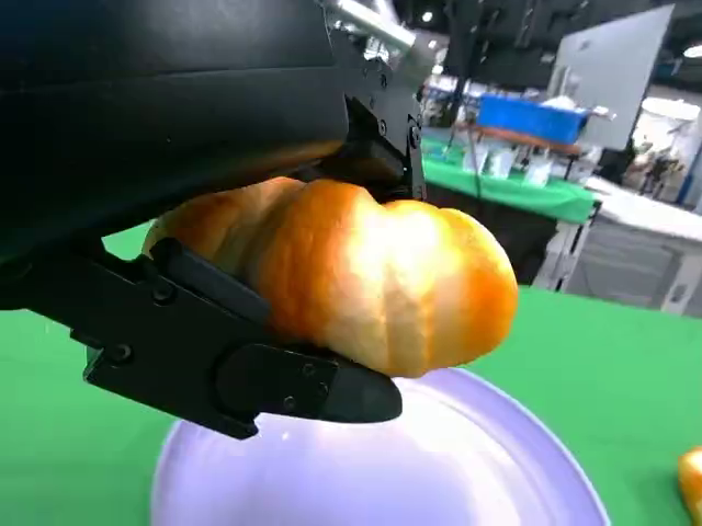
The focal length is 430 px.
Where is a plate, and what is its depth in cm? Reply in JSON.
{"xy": [466, 459], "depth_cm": 23.0}
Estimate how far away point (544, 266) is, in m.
1.009
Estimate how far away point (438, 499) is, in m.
0.205
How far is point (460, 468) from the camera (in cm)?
22.5
